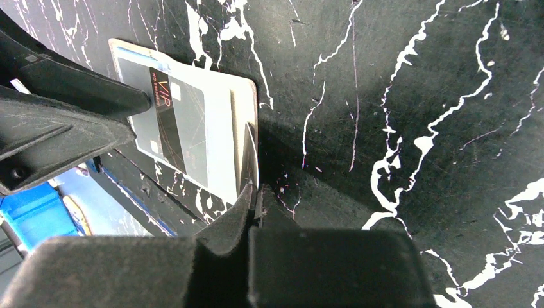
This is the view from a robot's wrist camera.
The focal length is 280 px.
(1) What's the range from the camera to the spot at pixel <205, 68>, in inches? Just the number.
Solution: 7.0
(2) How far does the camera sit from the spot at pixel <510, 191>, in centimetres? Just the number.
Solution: 10.5
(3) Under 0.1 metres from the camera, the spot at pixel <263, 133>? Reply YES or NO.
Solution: NO
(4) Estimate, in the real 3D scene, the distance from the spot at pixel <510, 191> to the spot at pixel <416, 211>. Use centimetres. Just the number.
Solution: 3.7
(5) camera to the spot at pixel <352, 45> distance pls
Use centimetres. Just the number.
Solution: 11.7
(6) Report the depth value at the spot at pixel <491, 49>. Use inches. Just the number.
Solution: 3.6
